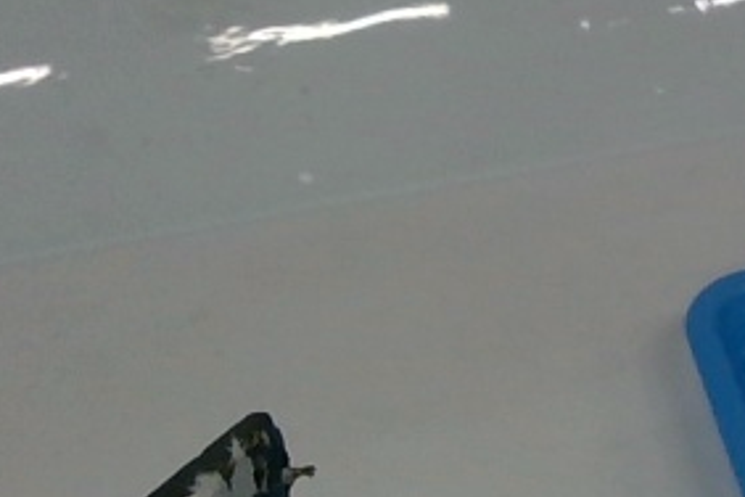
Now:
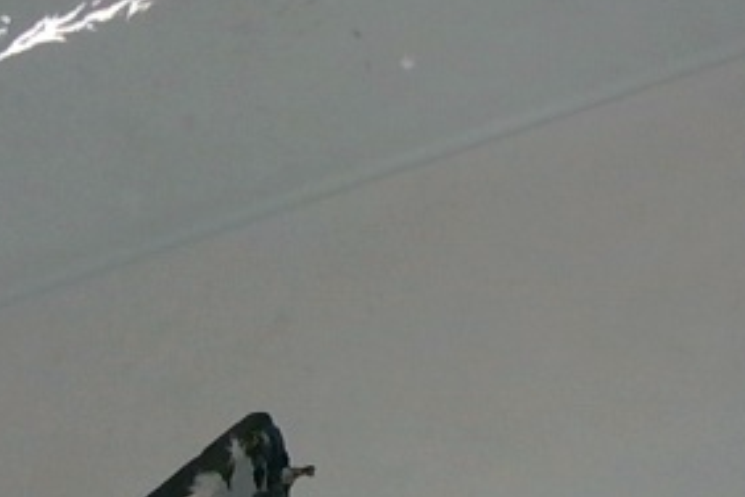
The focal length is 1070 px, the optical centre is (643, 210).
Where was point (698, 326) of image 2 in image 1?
[557, 351]
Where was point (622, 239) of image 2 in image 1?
[503, 282]
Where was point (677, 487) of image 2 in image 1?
[523, 465]
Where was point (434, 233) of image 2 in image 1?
[345, 263]
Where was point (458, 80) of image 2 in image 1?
[383, 144]
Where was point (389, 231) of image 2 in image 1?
[305, 257]
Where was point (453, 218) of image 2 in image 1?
[362, 252]
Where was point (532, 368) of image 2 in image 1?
[415, 370]
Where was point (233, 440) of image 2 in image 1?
on the gripper
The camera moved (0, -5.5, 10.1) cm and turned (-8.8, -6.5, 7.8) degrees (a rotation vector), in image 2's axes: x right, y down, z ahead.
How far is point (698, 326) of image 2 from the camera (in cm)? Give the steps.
In image 1: (557, 351)
Lens distortion: small
Corrected for the turn = (557, 351) rotated by (8.8, 6.5, -7.8) degrees = (687, 188)
Shift in y = 188 - 326 = -138 px
Pixels from centre = 188 - 210 = -22 px
Depth = (focal length × move down - pixels from centre × move ahead) / shift = (1070 × (-5.5) - (-22) × 10.1) / (-138) = (-5885 - (-222.2)) / (-138) = -5662.8 / (-138) = 41.0 cm
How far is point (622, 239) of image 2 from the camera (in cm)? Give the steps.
In image 1: (503, 282)
Lens distortion: small
Corrected for the turn = (503, 282) rotated by (8.8, 6.5, -7.8) degrees = (625, 128)
Shift in y = 128 - 239 = -111 px
Pixels from centre = 128 - 210 = -82 px
Depth = (focal length × move down - pixels from centre × move ahead) / shift = (1070 × (-5.5) - (-82) × 10.1) / (-111) = (-5885 - (-828.2)) / (-111) = -5056.8 / (-111) = 45.6 cm
